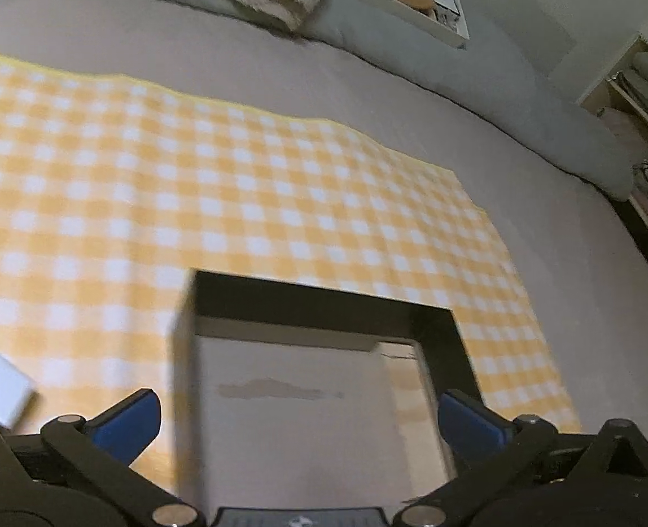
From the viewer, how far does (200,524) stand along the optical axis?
5.7cm

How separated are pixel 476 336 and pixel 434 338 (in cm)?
13.2

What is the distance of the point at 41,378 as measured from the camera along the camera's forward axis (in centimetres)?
20.2

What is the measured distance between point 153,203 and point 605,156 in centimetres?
141.7

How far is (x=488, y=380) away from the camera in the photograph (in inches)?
15.59

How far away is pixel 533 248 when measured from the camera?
66.9 cm

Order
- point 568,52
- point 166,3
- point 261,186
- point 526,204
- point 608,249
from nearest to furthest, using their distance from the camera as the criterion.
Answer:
point 261,186
point 166,3
point 526,204
point 608,249
point 568,52

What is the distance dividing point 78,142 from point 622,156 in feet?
5.24

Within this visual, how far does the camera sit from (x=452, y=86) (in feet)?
3.03

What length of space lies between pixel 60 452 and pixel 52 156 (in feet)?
1.05

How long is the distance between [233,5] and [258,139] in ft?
1.30

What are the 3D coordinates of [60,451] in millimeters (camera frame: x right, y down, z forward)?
(-56, 39, 70)

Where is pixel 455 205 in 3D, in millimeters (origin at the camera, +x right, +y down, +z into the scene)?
(193, -86, 596)

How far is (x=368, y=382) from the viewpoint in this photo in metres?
0.32

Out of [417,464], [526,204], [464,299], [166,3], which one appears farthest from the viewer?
[526,204]

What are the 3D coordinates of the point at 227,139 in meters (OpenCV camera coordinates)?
(-0.102, -0.134, 0.430)

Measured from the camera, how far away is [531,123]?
103.3cm

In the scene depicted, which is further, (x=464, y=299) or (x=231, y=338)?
(x=464, y=299)

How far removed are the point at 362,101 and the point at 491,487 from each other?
694 millimetres

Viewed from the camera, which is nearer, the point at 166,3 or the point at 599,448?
the point at 599,448

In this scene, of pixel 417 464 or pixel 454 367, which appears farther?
pixel 454 367

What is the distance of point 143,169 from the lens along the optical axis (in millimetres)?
347

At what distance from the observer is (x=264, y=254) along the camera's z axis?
1.171ft
